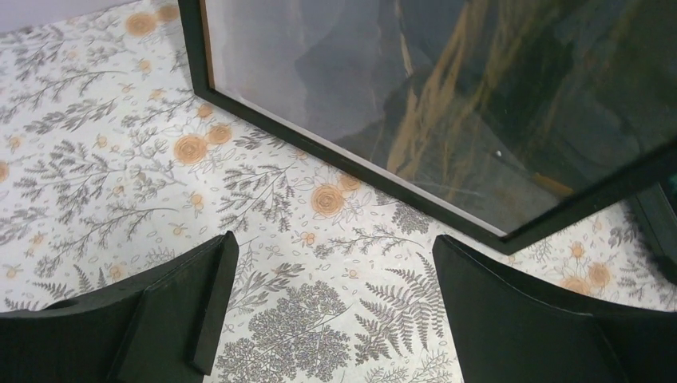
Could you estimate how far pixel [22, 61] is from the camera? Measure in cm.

It's roughly 43.8 cm from the lens.

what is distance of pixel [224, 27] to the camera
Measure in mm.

Depth: 331 mm.

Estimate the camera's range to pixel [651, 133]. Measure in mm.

245 mm.

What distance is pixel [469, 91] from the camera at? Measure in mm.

280 mm.

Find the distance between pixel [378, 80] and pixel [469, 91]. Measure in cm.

approx 7.9 cm

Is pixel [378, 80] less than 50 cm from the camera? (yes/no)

Yes.

